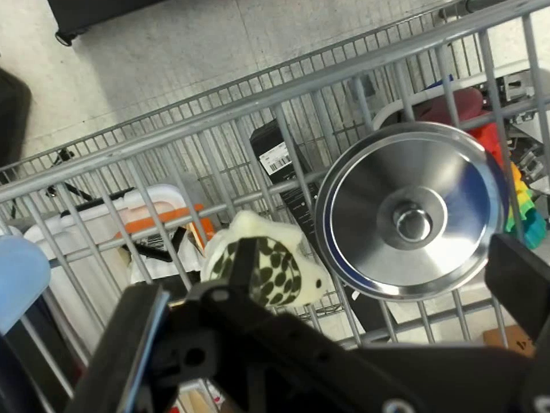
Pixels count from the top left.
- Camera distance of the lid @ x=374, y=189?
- about 8.1 inches
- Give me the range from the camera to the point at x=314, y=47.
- about 35.2 inches
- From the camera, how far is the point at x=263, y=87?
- about 35.2 inches
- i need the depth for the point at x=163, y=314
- about 4.2 inches
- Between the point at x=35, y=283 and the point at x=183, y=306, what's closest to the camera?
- the point at x=183, y=306
